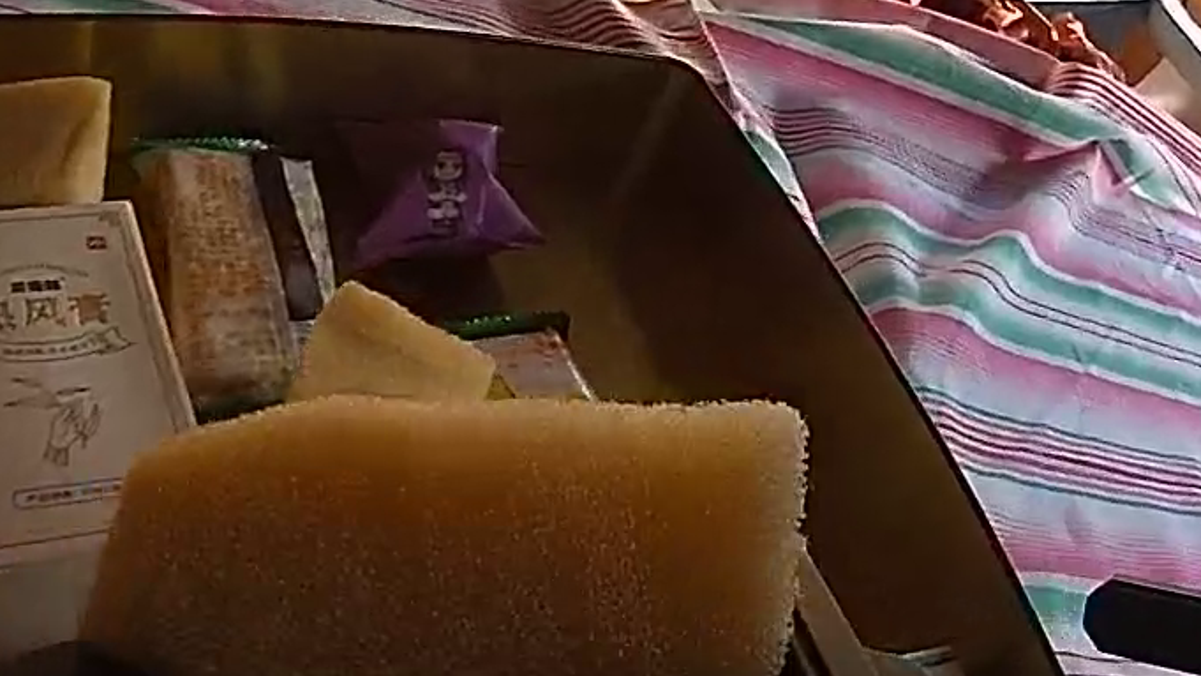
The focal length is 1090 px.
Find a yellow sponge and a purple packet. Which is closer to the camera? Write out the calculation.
Yellow sponge: pixel (376, 348), depth ≈ 21.8 cm
Purple packet: pixel (434, 172), depth ≈ 31.7 cm
Depths: 21.8 < 31.7
Closer to the camera: yellow sponge
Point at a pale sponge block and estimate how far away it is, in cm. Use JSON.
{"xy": [514, 593], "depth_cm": 8.1}
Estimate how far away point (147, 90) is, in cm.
31.5
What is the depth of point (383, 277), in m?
0.325
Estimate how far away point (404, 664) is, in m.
0.080
